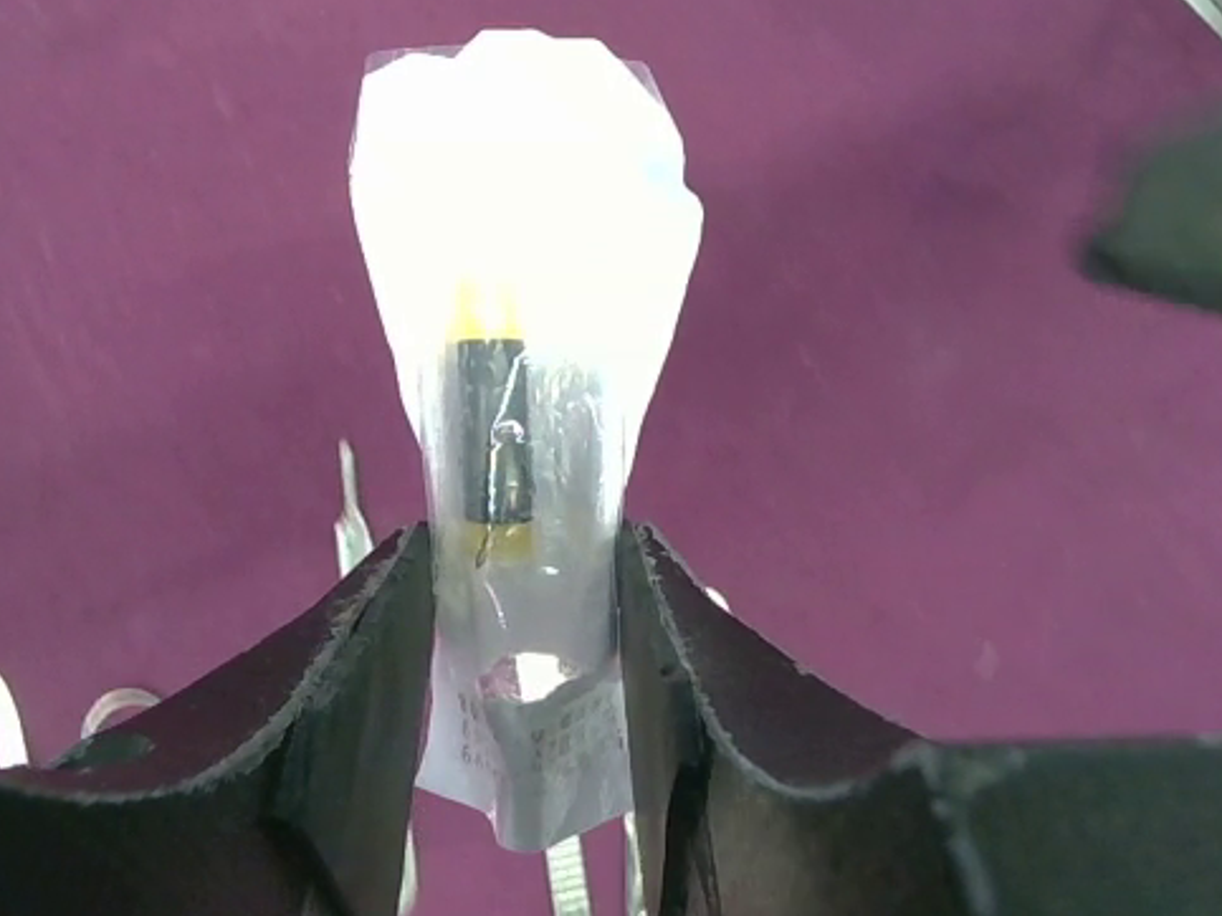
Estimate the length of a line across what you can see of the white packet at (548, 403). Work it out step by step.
Physical size ≈ 11.4 cm
Edge pixels: (506, 31), (596, 823)
Size in pixels = √((596 - 506)² + (823 - 31)²) = 797 px
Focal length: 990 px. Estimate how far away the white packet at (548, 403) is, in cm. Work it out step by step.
Depth = focal length · physical size / size in pixels = 990 · 11.4 / 797 = 14.2 cm
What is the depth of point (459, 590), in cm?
13.9
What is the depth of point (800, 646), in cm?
27.2
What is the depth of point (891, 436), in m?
0.277
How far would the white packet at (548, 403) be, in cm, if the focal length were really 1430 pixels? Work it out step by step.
Depth = focal length · physical size / size in pixels = 1430 · 11.4 / 797 = 20.5 cm
